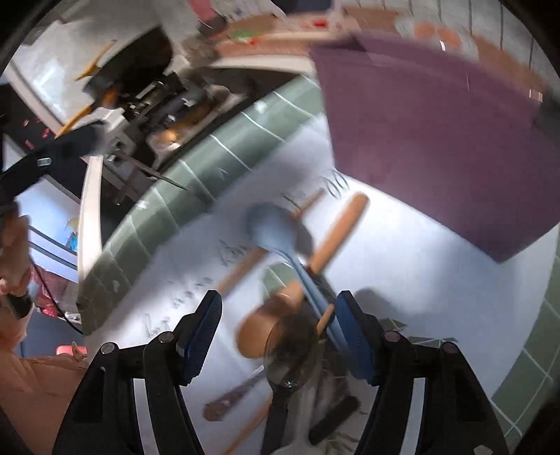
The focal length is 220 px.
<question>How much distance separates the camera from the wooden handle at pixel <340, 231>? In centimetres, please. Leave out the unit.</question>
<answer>15.0</answer>
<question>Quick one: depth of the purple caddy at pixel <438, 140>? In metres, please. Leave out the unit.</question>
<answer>0.082</answer>
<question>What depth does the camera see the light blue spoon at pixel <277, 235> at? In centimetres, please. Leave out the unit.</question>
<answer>15.1</answer>
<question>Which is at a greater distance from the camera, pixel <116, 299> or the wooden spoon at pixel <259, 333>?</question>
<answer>pixel <116, 299></answer>
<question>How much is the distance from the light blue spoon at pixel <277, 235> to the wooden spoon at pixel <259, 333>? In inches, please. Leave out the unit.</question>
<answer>2.7</answer>
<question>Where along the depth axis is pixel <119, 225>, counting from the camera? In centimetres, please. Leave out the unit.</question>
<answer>21.3</answer>
